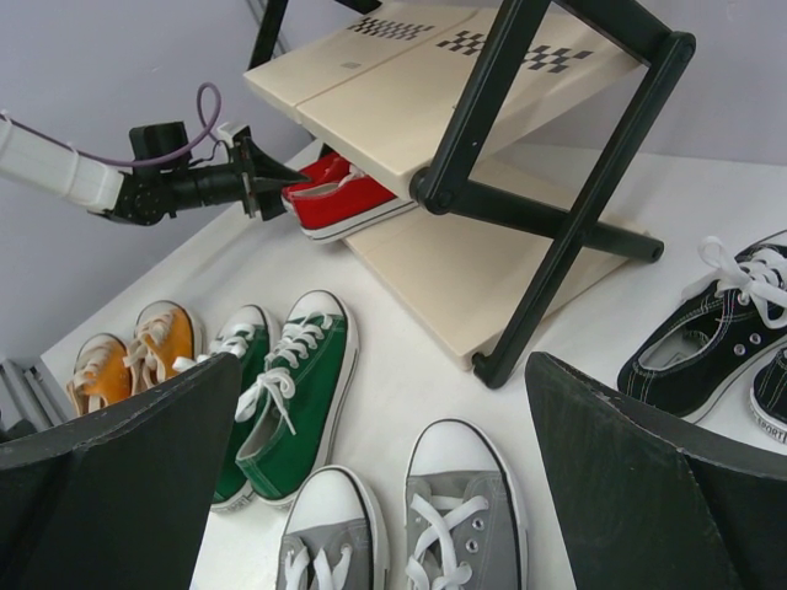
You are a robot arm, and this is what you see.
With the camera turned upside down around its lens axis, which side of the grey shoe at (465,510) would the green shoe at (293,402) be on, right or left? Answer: right
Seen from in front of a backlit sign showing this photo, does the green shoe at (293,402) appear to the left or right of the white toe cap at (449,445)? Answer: left
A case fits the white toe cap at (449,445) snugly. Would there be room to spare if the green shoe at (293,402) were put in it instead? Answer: no
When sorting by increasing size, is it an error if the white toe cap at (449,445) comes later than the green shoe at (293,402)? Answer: yes
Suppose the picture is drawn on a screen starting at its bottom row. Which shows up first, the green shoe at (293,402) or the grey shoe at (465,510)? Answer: the grey shoe
